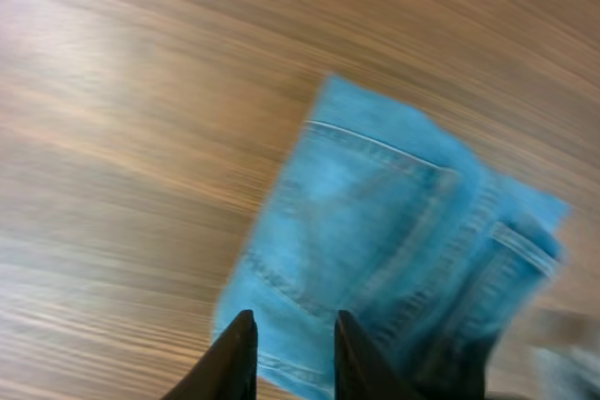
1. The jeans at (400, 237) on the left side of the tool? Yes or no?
no
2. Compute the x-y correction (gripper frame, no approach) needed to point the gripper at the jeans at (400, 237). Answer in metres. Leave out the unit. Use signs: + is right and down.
[0.093, 0.103]
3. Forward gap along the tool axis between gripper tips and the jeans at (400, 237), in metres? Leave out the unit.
0.211
